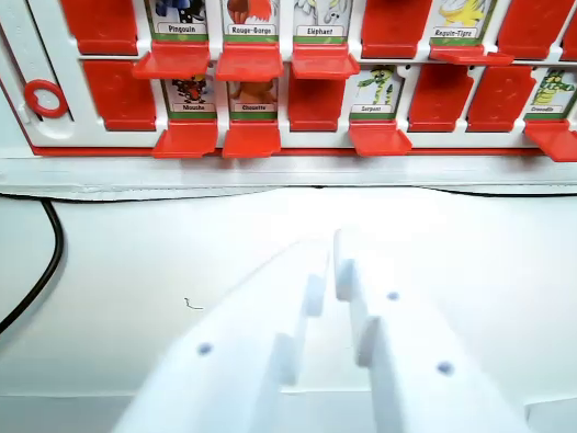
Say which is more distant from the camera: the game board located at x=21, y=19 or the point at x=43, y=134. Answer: point at x=43, y=134
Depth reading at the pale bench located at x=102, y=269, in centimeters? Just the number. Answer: 22.7
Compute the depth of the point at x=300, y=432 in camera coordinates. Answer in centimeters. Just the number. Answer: 22.7
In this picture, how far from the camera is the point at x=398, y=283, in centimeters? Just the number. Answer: 8.1
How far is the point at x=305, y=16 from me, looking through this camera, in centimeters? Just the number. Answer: 16.7
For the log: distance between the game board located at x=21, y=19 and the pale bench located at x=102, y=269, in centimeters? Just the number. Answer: 13.4
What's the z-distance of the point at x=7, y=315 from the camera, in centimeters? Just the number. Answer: 22.3
